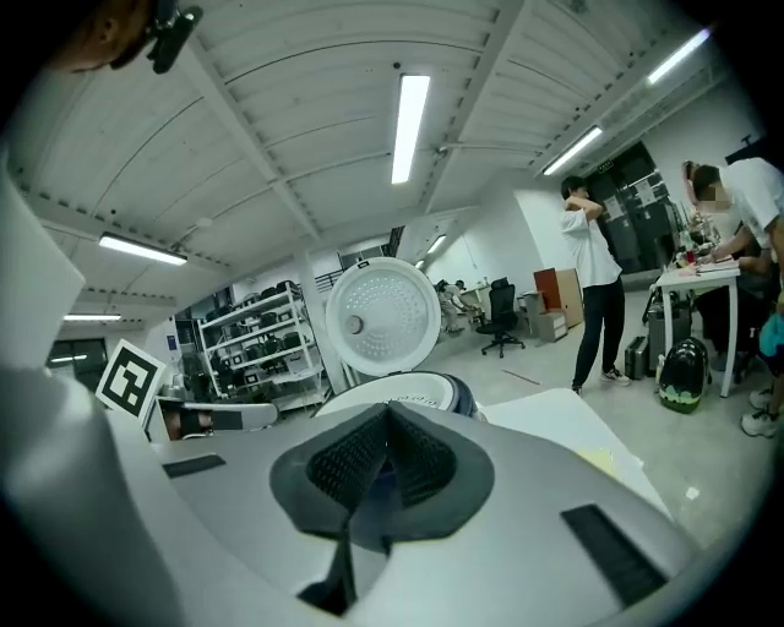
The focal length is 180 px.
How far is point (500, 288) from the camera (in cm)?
272.3
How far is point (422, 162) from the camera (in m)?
2.10
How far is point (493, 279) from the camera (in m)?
3.62
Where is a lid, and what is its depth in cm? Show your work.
Location: (382, 305)
Edges: (327, 327), (439, 304)
Size in pixels = sqrt((439 - 327)^2 + (327 - 304)^2) = 114 px
Real size: about 26.5 cm
Depth = focal length * real size / size in pixels = 180 * 26.5 / 114 = 41.8 cm
